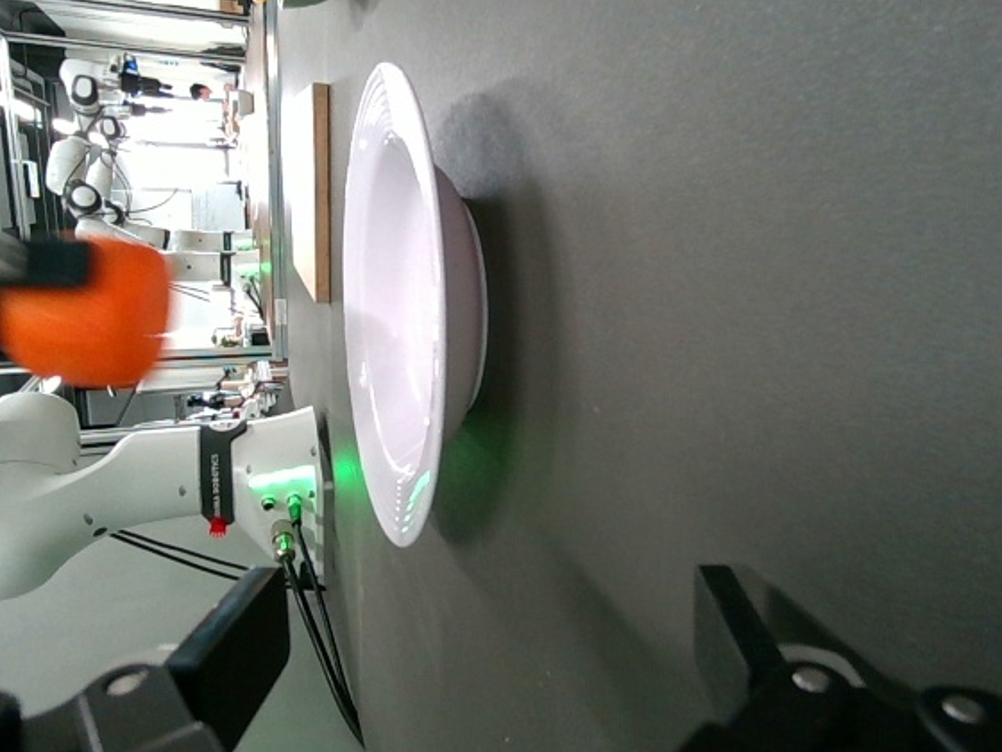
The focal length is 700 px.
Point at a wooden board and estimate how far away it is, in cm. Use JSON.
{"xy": [308, 126], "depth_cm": 77.6}
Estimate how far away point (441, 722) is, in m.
0.39
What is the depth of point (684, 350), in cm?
16.5
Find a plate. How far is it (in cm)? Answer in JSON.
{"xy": [412, 247], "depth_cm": 36.4}
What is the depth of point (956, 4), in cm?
10.1
